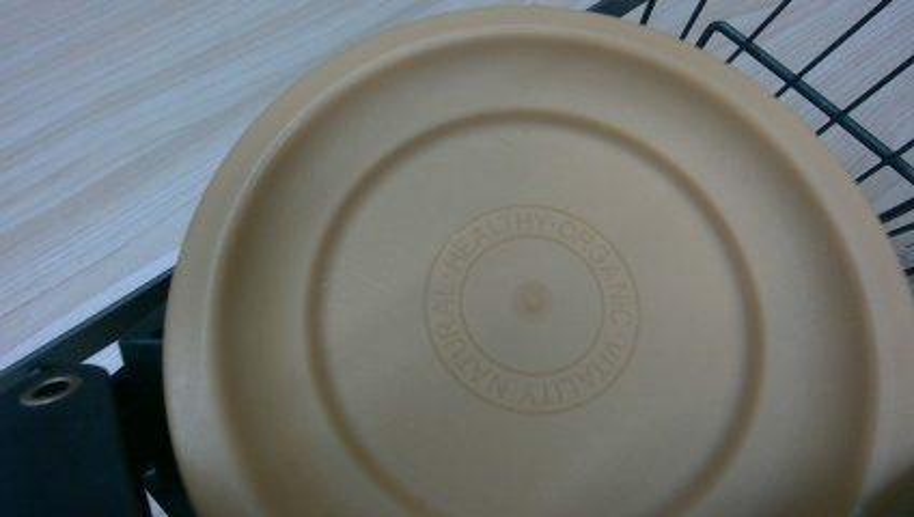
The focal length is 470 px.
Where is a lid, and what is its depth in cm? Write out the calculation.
Location: (542, 300)
Edge pixels: (179, 262), (895, 262)
Size in pixels = 895 - 179 = 716 px
Physical size ~ 7.4 cm
Distance from the camera = focal length * physical size / size in pixels = 470 * 7.4 / 716 = 4.9 cm
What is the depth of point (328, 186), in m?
0.056
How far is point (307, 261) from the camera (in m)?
0.054
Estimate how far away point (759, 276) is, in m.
0.052
